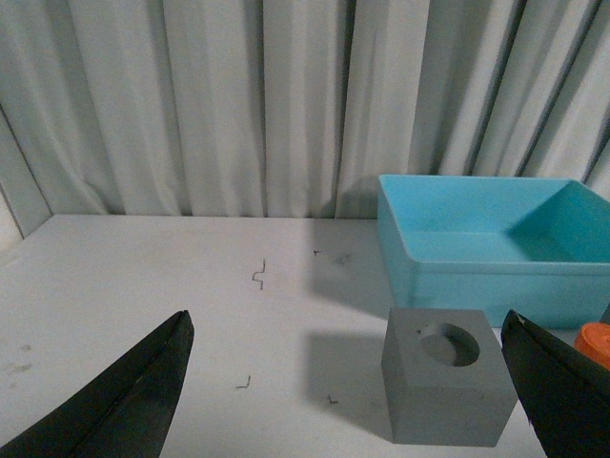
Prompt: Find: distance between gripper tips and the round-hole cube at (445, 385). (Unit: centimeters)
Response: About 23.3 centimeters

